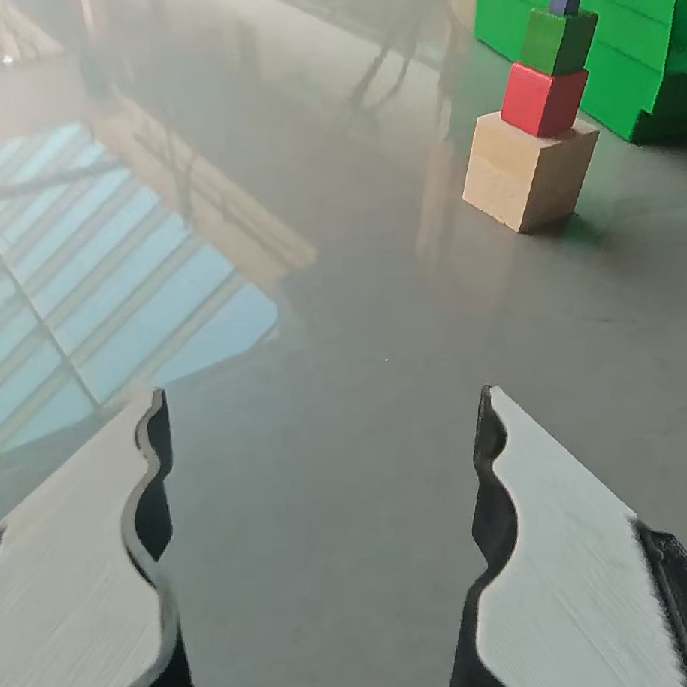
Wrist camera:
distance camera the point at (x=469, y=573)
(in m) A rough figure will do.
approximately 0.21 m
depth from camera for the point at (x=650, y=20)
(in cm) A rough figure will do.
approximately 45 cm
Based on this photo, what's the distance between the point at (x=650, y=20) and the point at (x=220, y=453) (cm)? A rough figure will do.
approximately 41 cm
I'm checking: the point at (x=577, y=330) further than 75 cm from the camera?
no
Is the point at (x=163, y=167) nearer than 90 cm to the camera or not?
yes
